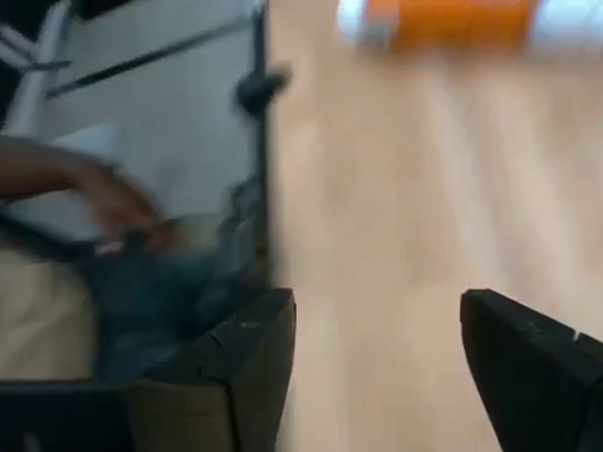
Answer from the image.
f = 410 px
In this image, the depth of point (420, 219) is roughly 11 in.
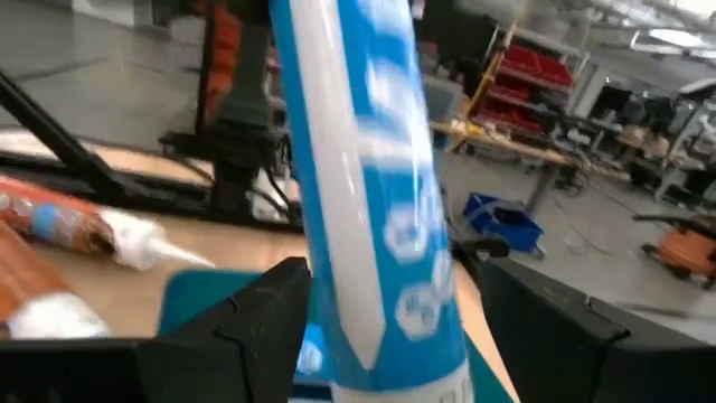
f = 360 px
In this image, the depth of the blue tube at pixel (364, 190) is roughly 4 in.
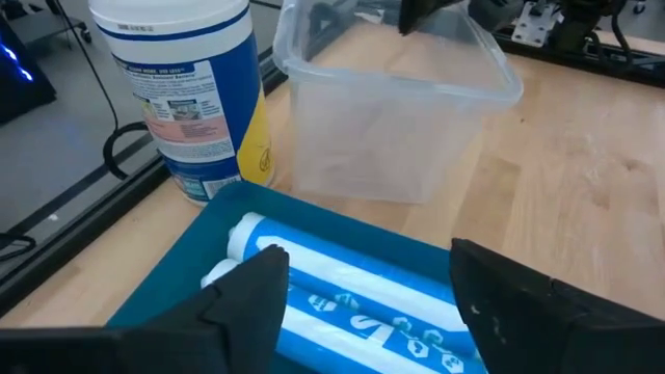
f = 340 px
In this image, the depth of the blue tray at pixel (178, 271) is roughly 10 in.
